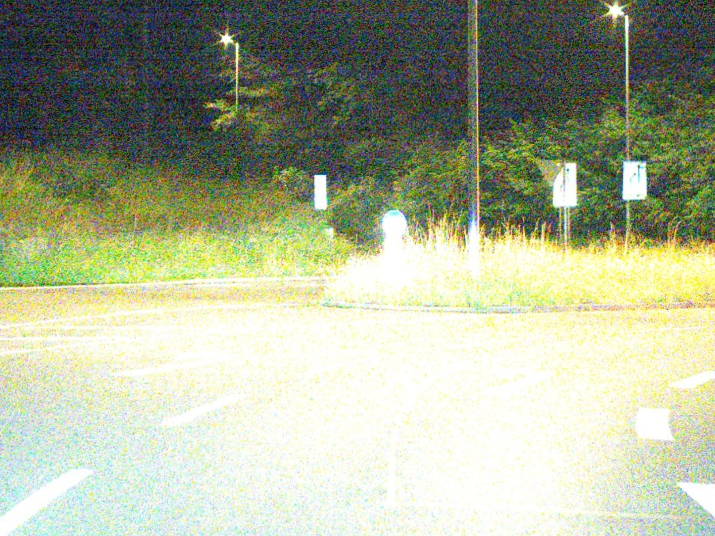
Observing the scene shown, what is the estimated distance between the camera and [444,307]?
3720 centimetres

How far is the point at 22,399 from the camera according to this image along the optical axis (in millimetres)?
18425

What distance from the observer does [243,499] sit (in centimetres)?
1246

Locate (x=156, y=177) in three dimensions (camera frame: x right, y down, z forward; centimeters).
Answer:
(-481, -216, 5595)

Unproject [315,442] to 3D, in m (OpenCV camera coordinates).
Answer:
(-0.28, 1.16, 15.73)

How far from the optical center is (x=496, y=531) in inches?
454

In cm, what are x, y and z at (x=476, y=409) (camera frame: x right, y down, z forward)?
(97, 116, 1927)

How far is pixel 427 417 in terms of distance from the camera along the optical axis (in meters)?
18.3

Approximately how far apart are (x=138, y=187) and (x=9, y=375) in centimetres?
3108

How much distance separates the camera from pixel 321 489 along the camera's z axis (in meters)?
13.1

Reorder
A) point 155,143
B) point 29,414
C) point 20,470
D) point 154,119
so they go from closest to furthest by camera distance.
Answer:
point 20,470, point 29,414, point 155,143, point 154,119

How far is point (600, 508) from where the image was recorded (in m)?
12.7

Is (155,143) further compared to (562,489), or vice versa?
(155,143)

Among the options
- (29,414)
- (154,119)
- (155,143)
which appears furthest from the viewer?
(154,119)

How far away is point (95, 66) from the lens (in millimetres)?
59559

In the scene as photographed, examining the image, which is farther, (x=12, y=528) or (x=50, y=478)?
(x=50, y=478)

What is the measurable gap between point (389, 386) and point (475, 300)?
15.8m

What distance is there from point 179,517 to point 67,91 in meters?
49.0

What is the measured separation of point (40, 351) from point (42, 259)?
75.2 feet

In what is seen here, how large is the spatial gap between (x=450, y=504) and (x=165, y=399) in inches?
260

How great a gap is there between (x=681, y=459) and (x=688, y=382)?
8148 millimetres

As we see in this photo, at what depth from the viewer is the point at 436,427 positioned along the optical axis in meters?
17.3
